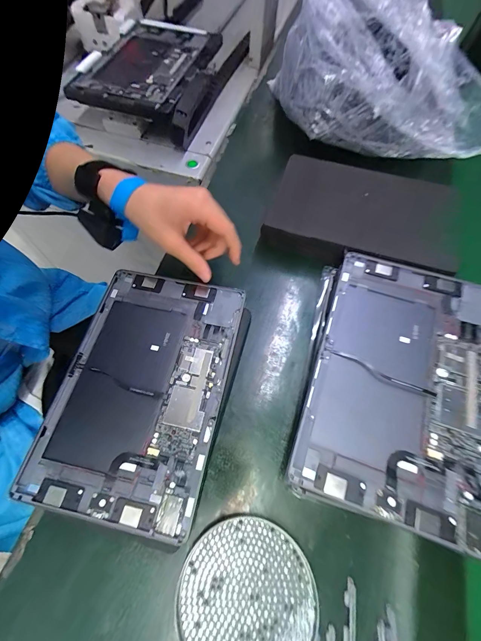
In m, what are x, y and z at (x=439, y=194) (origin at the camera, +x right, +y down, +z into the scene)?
(0.294, -0.187, 0.438)

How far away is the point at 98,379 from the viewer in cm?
32.0

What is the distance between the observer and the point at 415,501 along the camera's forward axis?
0.787 feet

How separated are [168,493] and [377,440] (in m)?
0.195

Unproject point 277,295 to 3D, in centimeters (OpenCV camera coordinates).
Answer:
(4.9, -3.3, 39.2)

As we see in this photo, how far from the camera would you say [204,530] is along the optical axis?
0.271 metres

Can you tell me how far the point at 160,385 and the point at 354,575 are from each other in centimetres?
24.7

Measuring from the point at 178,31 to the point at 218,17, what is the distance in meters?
0.542

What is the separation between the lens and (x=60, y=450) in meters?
0.287

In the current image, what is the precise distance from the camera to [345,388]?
28.7 centimetres

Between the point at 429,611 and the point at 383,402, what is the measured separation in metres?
0.172

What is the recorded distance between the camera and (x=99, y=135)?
0.574 meters

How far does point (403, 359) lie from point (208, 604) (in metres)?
0.280

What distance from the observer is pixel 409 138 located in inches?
16.66

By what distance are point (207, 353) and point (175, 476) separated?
12.2cm

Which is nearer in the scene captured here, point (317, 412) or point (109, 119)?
point (317, 412)

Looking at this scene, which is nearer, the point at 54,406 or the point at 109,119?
the point at 54,406

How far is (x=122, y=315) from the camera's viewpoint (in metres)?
0.352

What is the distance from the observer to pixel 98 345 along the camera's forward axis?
336mm

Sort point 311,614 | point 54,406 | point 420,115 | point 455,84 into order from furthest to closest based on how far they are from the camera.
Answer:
point 420,115 > point 455,84 > point 54,406 > point 311,614

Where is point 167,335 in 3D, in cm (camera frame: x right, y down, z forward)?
(-8.3, 1.7, 33.8)

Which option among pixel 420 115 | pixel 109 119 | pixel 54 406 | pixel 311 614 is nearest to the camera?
pixel 311 614

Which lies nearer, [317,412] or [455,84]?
[317,412]
